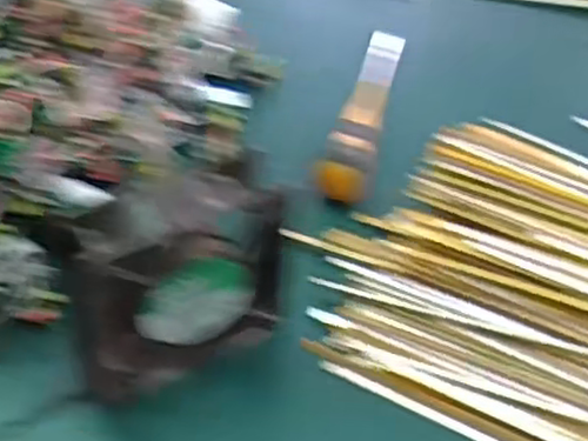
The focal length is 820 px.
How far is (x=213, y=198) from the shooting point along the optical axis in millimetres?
427

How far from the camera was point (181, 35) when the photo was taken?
0.643 meters

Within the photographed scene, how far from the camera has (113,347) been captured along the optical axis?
46.4cm

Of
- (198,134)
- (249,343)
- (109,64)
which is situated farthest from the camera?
(198,134)

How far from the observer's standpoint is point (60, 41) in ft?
1.718

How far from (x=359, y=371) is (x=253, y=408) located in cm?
6.7

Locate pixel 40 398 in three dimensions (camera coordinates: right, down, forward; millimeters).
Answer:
(-143, 100, 462)

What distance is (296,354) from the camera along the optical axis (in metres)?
0.497

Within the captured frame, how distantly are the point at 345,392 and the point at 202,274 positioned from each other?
0.121 metres

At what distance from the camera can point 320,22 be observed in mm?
963

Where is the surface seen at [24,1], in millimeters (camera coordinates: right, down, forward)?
(-168, -136, 511)

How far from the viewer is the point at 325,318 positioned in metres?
0.504

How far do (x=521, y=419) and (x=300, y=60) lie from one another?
1.871 ft

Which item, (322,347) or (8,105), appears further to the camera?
(322,347)

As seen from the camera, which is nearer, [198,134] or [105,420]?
[105,420]

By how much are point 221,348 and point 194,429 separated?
0.161 feet

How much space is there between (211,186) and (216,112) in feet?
0.680

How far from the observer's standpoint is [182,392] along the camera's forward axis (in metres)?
0.479

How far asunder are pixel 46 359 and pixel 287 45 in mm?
569

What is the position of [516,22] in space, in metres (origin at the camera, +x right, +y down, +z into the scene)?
(0.253, -0.224, 0.936)

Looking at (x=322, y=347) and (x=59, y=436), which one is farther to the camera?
(x=322, y=347)

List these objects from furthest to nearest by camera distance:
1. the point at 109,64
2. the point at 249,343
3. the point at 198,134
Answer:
the point at 198,134, the point at 109,64, the point at 249,343

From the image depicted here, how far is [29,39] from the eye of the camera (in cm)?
51.8
